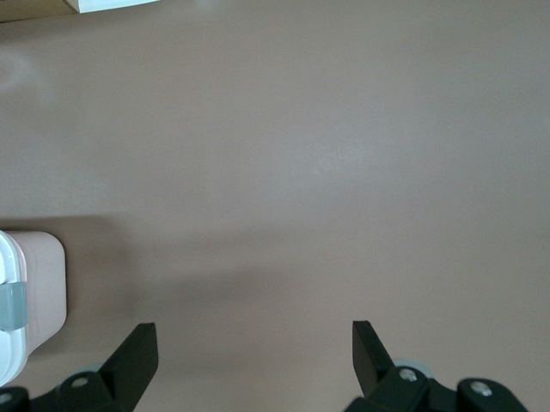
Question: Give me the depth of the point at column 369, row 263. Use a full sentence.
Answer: The distance from the camera to the point at column 369, row 263 is 23.6 in.

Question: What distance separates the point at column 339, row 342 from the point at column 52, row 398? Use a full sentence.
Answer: The vector from the point at column 339, row 342 to the point at column 52, row 398 has a length of 22.5 in.

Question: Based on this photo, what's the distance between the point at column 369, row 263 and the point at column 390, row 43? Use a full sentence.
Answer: Taking depth into account, the point at column 369, row 263 and the point at column 390, row 43 are 15.4 in apart.

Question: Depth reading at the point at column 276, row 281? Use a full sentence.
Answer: The point at column 276, row 281 sits 23.9 in from the camera.

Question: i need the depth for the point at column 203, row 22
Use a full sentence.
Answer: The depth of the point at column 203, row 22 is 23.1 in.

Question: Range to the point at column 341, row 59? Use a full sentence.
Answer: Measured from the camera, the point at column 341, row 59 is 22.9 in away.

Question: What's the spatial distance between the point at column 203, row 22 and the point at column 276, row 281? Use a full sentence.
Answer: The actual distance between the point at column 203, row 22 and the point at column 276, row 281 is close to 19.0 in.

